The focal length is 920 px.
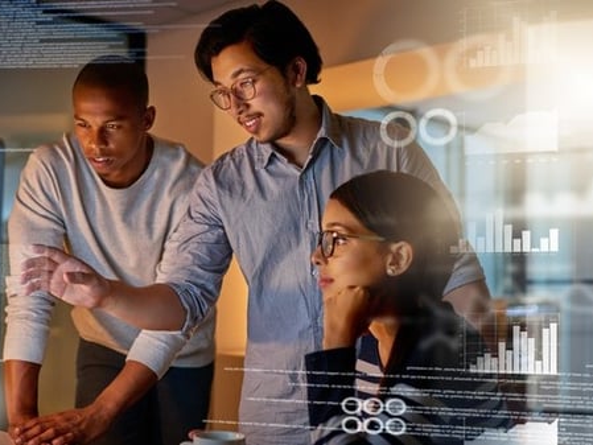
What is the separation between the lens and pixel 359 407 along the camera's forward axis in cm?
145

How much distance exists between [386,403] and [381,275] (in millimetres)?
202

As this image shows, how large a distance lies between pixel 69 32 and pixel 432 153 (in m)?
0.68

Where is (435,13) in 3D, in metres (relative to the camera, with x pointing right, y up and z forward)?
(0.22, 0.33, 1.44)

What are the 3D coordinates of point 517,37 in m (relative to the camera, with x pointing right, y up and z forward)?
(0.33, 0.28, 1.41)

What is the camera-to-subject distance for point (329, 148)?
1.46 m

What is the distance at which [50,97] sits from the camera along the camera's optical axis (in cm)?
160

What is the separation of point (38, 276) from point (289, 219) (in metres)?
0.47

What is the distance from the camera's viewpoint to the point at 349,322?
144 centimetres

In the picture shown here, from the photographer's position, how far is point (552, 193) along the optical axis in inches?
54.3

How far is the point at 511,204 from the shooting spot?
55.1 inches

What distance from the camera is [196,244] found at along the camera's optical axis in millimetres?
1507

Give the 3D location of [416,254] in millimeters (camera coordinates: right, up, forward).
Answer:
(185, -49, 1419)

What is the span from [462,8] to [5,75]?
808 mm

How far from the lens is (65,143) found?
158cm

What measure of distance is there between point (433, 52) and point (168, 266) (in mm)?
550

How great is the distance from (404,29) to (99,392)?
79 cm

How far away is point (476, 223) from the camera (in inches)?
55.5
